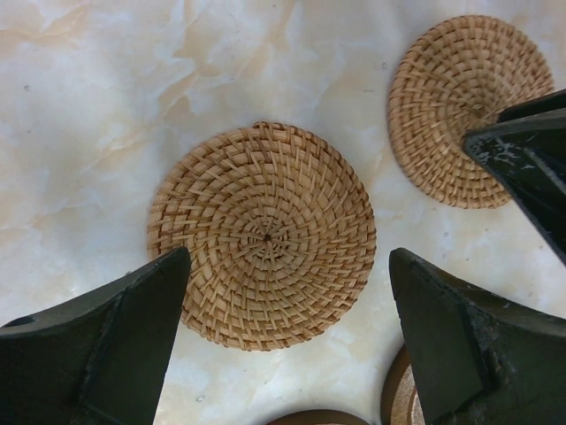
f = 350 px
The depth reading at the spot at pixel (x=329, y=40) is 16 cm.
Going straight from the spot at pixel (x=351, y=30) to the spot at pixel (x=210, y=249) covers 12 cm.
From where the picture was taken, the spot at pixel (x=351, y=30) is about 16 cm away.
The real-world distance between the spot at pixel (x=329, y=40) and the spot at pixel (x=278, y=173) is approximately 7 cm.
